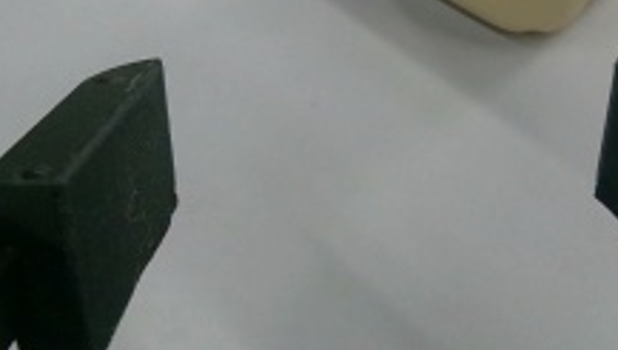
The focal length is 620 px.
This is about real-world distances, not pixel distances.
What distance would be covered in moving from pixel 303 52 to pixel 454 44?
0.054 m

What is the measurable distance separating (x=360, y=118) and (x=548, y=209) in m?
0.063

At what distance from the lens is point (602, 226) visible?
175 mm

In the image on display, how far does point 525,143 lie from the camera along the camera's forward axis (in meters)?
0.191

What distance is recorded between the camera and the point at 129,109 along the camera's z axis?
8.7 cm

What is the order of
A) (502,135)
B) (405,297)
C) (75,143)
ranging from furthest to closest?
(502,135) → (405,297) → (75,143)

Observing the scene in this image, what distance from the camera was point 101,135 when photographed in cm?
8.0

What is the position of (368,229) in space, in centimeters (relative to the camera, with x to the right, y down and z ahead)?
(1.7, 1.5, 17.6)

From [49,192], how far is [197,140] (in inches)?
4.85

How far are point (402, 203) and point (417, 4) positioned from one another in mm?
87

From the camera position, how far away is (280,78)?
0.207 m

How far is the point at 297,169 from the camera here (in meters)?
0.187

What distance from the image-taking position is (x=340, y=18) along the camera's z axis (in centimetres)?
22.3

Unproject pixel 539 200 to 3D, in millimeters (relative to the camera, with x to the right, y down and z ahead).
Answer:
(68, 7, 180)

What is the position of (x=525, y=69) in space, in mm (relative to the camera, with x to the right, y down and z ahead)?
(75, -36, 208)

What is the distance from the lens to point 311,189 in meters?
0.183

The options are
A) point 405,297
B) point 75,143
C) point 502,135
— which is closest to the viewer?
point 75,143

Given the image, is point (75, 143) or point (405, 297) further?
point (405, 297)

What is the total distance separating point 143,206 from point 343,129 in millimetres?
111

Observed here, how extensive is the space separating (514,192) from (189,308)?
0.319 ft

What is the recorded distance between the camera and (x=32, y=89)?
20.5 centimetres

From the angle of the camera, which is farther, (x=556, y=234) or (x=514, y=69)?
(x=514, y=69)

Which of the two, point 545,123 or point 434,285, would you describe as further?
point 545,123
